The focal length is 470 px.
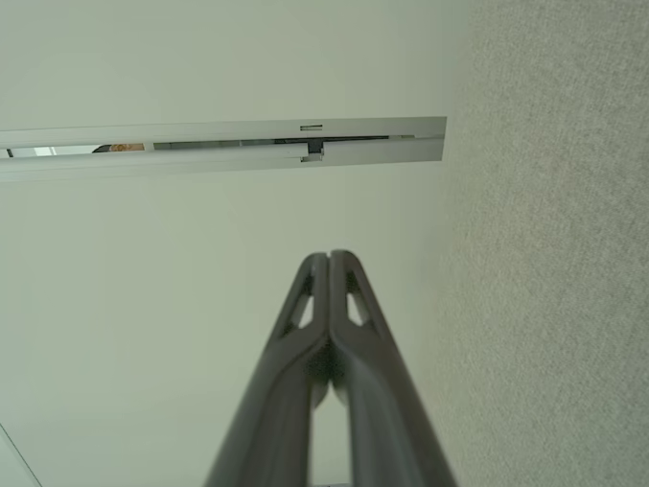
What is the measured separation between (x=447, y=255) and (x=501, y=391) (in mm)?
136

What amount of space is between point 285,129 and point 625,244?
61.0 centimetres

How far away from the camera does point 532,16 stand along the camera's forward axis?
0.825ft

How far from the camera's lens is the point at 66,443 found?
1140 millimetres

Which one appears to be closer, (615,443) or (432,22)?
(615,443)

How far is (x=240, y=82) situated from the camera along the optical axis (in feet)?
2.296

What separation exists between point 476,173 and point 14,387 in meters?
1.108

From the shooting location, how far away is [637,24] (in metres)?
0.175

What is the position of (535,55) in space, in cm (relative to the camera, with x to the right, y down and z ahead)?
(11.4, -10.1, 25.0)

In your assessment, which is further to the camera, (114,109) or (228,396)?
(228,396)

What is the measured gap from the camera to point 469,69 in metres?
0.361

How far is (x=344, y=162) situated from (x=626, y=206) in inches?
24.24

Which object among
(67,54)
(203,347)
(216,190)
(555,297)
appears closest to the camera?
(555,297)

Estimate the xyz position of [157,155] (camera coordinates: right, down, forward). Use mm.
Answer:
(-267, -141, 750)

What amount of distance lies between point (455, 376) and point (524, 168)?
0.202 meters

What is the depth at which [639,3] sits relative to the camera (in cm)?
17.4

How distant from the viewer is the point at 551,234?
242 mm

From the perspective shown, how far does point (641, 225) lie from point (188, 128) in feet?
2.192

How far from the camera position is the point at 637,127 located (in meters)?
0.180

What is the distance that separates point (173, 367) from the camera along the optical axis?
39.99 inches

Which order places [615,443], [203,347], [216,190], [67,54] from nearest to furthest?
[615,443], [67,54], [216,190], [203,347]

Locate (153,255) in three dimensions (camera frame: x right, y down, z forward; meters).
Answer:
(-0.309, 0.023, 0.855)

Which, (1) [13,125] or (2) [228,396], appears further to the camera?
(2) [228,396]
